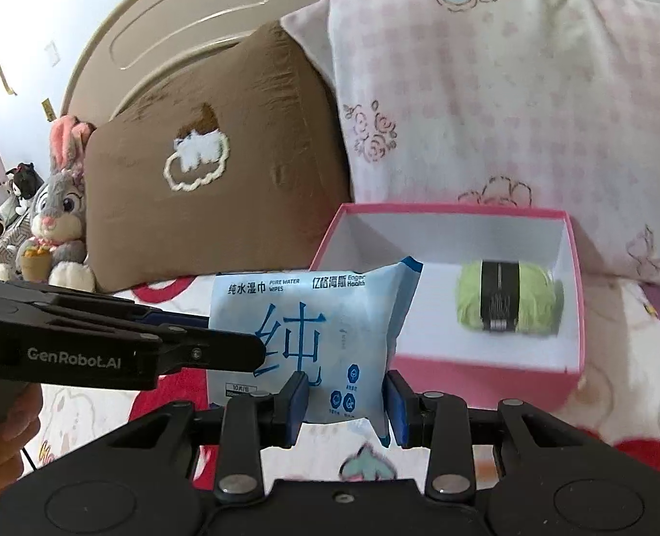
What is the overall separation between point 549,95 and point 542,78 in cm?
2.0

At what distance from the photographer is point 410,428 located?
0.294 ft

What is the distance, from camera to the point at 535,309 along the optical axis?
13.18 inches

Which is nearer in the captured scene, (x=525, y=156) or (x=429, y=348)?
(x=525, y=156)

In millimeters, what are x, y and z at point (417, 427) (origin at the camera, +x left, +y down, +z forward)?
(-24, 43, 89)

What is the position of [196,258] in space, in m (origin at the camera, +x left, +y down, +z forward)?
(0.231, -0.020, 0.600)

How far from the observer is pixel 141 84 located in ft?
1.92

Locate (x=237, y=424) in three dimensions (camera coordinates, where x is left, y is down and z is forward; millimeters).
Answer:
(22, 36, 77)

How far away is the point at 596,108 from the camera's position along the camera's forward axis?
0.27m

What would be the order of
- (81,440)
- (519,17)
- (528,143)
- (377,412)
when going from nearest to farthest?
(377,412)
(519,17)
(528,143)
(81,440)

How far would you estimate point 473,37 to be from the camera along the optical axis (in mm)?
291

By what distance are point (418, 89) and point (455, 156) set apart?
0.286ft

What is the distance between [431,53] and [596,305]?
0.35 m

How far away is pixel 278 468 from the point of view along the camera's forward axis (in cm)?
36.2

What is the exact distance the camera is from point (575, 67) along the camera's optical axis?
0.849 feet

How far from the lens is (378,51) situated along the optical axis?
33.6 centimetres

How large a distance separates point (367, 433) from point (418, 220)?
26.1cm

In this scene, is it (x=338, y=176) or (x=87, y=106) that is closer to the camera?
(x=338, y=176)

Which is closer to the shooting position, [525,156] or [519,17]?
[519,17]

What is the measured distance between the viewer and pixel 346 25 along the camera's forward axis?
0.34 m

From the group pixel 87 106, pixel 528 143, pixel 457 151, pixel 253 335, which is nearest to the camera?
pixel 253 335

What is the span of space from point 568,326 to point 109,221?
2.546ft

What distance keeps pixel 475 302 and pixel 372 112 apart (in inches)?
9.45
